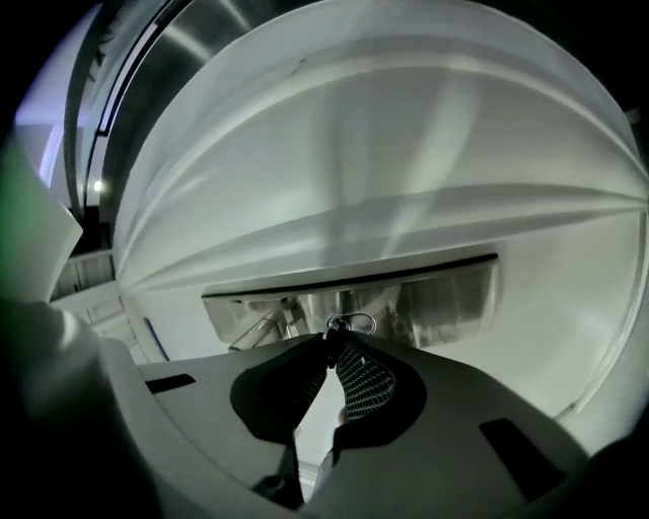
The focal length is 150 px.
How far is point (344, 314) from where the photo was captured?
0.116 m

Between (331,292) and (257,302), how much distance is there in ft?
0.252

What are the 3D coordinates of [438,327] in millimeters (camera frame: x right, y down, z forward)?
(89, 56, 100)

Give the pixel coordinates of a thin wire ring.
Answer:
[352,322]

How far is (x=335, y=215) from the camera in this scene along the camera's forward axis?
3.14 inches

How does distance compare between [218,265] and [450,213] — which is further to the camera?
[218,265]

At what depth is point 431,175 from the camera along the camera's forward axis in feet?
0.200

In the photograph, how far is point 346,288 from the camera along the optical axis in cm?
11.3

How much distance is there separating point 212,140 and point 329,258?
0.110 metres

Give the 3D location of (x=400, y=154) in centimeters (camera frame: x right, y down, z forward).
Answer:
(3.5, -5.0, 6.1)

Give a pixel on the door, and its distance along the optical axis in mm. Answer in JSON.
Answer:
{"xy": [405, 152], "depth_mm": 60}

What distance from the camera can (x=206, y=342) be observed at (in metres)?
0.211

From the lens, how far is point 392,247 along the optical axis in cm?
7.7

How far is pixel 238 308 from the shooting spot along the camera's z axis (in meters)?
0.151

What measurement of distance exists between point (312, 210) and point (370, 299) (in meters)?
0.074

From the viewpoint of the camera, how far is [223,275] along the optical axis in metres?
0.116

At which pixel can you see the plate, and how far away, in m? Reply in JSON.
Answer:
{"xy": [437, 294], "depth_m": 0.094}

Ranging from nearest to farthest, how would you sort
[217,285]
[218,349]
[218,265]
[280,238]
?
1. [280,238]
2. [218,265]
3. [217,285]
4. [218,349]
